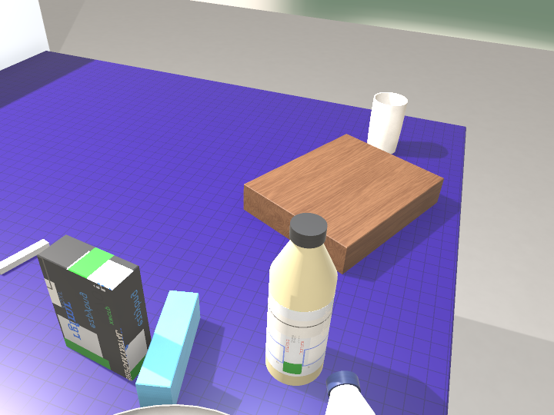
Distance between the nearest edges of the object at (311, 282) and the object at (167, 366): 7.6 cm
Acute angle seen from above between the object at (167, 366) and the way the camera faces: 3°
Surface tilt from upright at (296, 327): 0°
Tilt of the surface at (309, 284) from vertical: 25°
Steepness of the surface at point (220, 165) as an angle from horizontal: 0°
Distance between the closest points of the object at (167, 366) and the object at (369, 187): 16.8 cm
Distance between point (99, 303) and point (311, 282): 18.0 cm
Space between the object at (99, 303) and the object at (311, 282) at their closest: 11.2 cm
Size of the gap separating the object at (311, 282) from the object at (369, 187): 11.1 cm
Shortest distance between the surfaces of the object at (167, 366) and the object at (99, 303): 0.4 cm
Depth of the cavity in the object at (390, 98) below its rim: 8.7 cm
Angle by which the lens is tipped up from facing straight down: 54°
